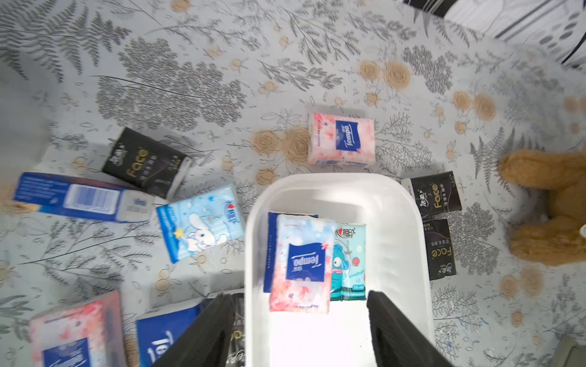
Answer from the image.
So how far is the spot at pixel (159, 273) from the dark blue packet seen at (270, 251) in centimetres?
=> 12.5 centimeters
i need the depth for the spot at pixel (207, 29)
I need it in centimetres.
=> 25.0 centimeters
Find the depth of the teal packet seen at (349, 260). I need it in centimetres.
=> 21.0 centimeters
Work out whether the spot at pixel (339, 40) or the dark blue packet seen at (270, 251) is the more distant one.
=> the spot at pixel (339, 40)
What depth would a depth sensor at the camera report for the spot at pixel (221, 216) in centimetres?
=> 19.9 centimeters
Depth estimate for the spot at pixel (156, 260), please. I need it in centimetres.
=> 21.2 centimeters
